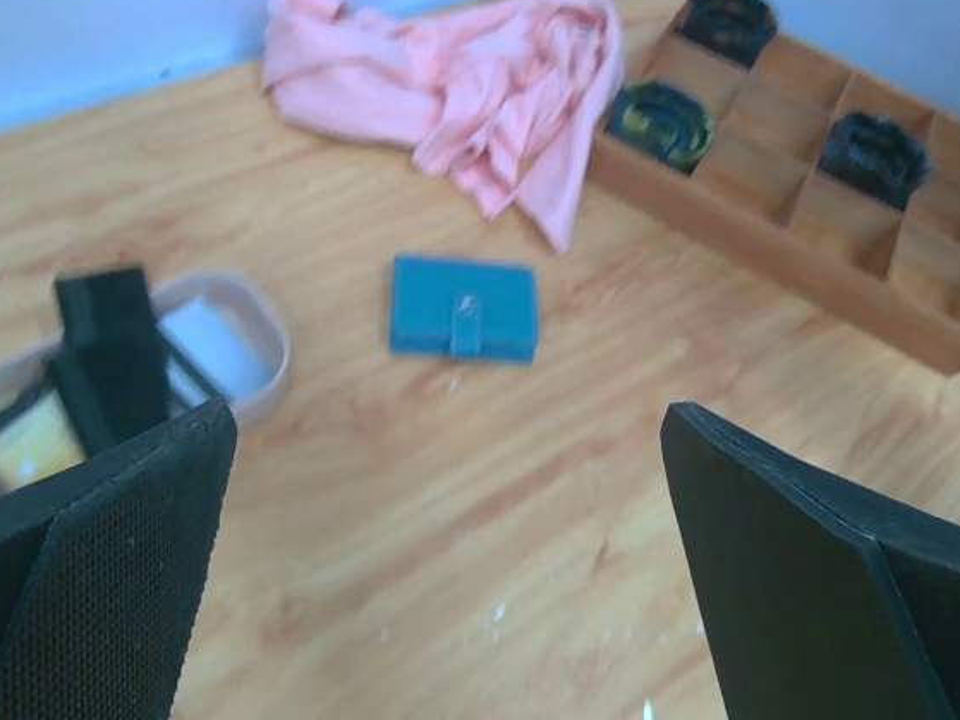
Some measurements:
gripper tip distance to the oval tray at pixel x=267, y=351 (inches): 13.9
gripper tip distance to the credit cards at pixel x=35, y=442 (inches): 14.5
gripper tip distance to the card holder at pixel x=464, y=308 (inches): 14.8
